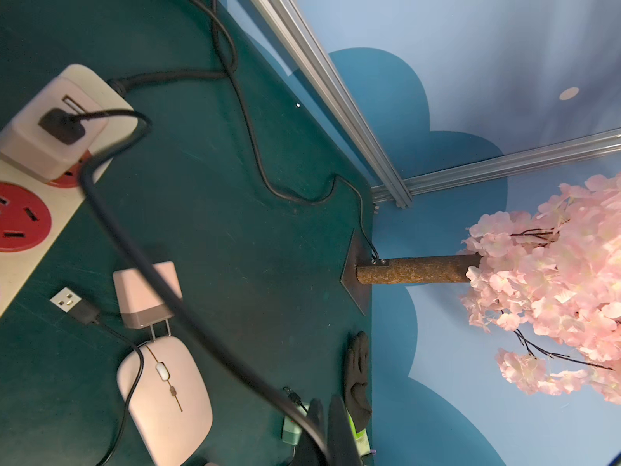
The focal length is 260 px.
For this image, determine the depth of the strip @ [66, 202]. Depth: 17.9 cm.
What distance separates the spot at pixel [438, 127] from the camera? Estimated at 52.0 cm.
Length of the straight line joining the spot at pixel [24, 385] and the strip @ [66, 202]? Somewhere around 11.1 cm.
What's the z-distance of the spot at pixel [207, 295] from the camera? I'd estimate 27.8 cm.
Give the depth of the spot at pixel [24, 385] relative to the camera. It's roughly 16.8 cm from the lens.
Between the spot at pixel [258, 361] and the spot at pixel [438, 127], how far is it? Straight line: 51.2 cm.
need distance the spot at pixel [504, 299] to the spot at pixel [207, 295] It comes to 42.7 cm.
